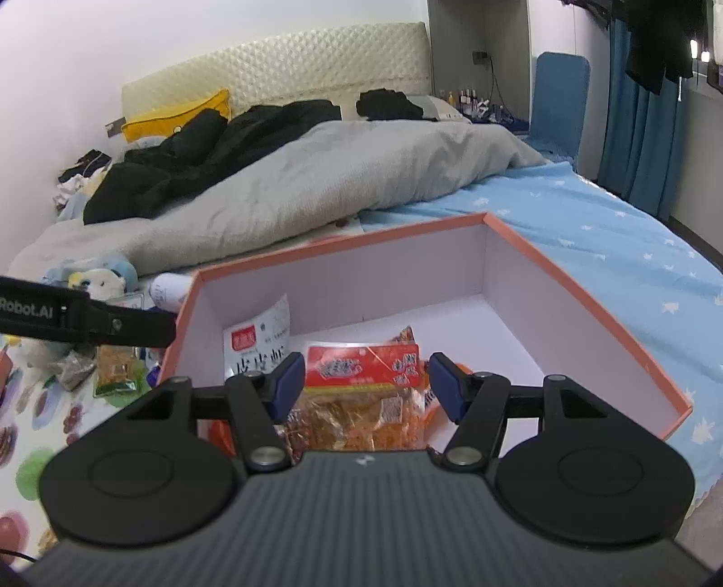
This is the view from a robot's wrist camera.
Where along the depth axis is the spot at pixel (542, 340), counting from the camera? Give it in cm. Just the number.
30.2
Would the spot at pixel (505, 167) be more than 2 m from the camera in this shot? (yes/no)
No.
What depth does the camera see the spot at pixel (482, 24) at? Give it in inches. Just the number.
60.1
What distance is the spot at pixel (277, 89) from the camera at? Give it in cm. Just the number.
156.4
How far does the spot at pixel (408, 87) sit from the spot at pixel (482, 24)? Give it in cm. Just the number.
68.7
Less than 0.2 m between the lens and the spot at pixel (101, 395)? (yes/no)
No.
